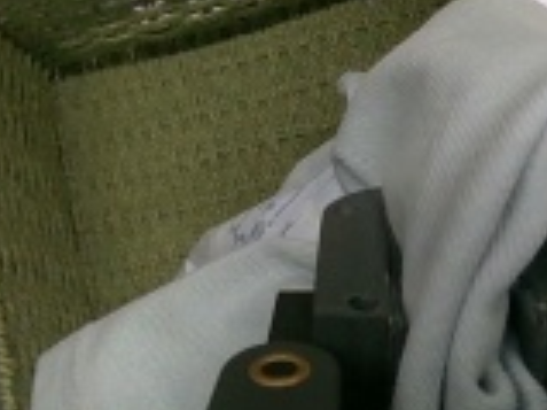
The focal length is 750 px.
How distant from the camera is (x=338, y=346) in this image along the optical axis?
83mm

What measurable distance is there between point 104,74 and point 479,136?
42.1cm

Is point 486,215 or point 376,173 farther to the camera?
point 376,173

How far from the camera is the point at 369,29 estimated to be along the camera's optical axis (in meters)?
0.456

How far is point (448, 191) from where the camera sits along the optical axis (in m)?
0.090

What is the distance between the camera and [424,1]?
0.452m

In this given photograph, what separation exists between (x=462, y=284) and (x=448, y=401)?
1.3 centimetres

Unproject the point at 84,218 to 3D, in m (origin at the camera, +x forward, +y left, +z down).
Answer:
(0.473, 0.114, 0.009)

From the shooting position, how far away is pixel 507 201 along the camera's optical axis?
0.087 metres

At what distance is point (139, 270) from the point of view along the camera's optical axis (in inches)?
18.17

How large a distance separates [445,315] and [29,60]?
419 millimetres

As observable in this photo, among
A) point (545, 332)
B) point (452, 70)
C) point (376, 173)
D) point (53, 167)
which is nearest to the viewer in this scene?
point (545, 332)

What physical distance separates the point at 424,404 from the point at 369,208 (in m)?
0.040

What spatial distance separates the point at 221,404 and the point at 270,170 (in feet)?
1.268

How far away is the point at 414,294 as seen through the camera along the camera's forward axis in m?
0.088

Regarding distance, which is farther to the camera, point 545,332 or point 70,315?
point 70,315

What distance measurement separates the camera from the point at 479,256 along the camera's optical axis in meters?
0.085

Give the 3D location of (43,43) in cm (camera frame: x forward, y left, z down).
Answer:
(45.0, 13.2, -9.4)

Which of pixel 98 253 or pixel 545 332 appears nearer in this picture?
pixel 545 332

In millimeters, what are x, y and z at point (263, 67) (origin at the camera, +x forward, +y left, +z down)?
(466, 5, -85)

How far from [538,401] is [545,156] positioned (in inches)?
1.12

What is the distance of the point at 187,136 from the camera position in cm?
46.9

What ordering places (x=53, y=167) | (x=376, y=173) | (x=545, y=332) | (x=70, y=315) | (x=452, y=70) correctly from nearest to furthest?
1. (x=545, y=332)
2. (x=452, y=70)
3. (x=376, y=173)
4. (x=70, y=315)
5. (x=53, y=167)
